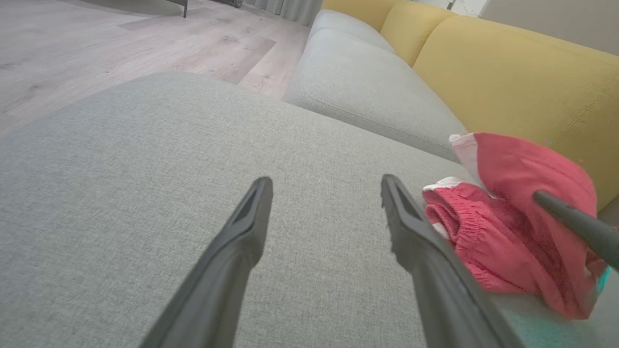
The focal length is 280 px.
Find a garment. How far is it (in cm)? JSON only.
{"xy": [522, 254], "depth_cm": 24.7}
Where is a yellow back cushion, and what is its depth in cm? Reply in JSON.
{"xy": [527, 86], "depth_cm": 75.0}
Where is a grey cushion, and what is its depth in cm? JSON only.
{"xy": [354, 83], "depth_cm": 74.9}
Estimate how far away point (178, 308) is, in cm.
5.7
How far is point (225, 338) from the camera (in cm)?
6.1
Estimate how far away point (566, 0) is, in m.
1.098
